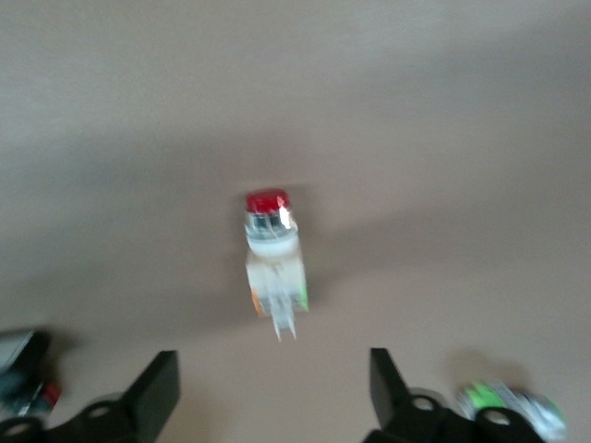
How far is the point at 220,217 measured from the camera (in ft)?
0.71

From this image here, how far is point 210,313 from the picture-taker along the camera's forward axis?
242 millimetres

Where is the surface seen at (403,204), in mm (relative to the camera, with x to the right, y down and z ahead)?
(65, -13, 222)

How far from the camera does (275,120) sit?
200 millimetres

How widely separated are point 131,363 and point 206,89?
19.4cm

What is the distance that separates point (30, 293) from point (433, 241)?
0.26m

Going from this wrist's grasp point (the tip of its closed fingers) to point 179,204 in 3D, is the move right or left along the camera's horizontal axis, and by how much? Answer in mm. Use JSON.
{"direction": "left", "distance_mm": 60}

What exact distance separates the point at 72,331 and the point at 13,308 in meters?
0.04

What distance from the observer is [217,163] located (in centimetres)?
20.6

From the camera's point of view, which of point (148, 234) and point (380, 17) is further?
point (148, 234)

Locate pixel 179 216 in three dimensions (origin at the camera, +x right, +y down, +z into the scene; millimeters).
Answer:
(-72, -5, 216)

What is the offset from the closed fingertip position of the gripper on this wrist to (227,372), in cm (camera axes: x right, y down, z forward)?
(-4.1, 4.5, 9.6)

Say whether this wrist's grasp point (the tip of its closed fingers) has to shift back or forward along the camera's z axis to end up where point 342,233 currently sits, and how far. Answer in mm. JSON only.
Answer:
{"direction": "forward", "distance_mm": 62}

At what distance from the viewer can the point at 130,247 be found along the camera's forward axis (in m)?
0.22

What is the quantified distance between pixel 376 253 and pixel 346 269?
0.072 ft

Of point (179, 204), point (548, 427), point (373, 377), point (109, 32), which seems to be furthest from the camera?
point (548, 427)

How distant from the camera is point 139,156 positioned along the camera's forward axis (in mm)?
202

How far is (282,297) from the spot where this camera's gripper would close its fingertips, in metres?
0.04

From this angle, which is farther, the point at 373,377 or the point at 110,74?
the point at 110,74

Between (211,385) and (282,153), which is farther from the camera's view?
(211,385)

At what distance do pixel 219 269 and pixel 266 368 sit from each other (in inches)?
3.45

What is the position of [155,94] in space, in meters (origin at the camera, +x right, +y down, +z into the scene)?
(-0.076, -0.070, 0.191)

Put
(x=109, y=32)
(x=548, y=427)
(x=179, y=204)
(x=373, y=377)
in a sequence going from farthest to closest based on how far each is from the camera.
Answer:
(x=548, y=427), (x=179, y=204), (x=109, y=32), (x=373, y=377)

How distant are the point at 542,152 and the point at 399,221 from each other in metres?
0.10

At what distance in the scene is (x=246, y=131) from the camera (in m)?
0.20

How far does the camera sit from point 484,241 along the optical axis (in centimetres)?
23.5

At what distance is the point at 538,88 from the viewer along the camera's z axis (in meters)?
0.20
